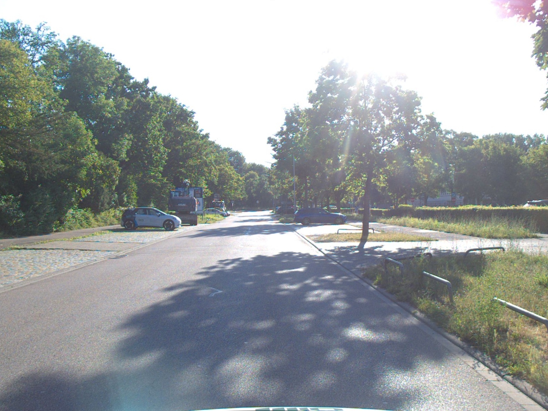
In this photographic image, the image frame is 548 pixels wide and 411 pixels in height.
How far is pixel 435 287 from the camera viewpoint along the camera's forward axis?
31.0 ft

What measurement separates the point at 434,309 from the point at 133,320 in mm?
4215

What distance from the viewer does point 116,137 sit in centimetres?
5184

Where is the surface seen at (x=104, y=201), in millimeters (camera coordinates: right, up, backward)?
(-13837, 338, -44989)

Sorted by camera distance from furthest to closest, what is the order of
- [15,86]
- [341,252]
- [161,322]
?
[15,86], [341,252], [161,322]

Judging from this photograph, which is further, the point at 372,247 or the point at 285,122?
the point at 285,122

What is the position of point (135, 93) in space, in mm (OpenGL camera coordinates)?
(-14584, 11233, -58124)

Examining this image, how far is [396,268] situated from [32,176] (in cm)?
2581

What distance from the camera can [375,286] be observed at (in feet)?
36.0

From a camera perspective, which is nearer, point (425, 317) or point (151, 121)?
point (425, 317)

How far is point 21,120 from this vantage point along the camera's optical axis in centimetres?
2620

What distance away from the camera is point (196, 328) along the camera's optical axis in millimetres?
7034

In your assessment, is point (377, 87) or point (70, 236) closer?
point (377, 87)

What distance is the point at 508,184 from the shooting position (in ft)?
223

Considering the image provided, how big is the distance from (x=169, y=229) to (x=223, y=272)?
26.6 metres

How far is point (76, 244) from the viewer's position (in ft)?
81.3

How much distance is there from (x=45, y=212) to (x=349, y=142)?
17.6 metres

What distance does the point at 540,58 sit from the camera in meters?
7.37

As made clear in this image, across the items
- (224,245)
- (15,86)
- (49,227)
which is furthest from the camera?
(49,227)

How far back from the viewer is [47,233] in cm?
3170

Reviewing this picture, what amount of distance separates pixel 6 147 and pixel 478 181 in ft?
213

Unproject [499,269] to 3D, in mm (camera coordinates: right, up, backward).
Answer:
(5101, -1373, -12551)

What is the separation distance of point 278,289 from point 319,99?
53.4 feet
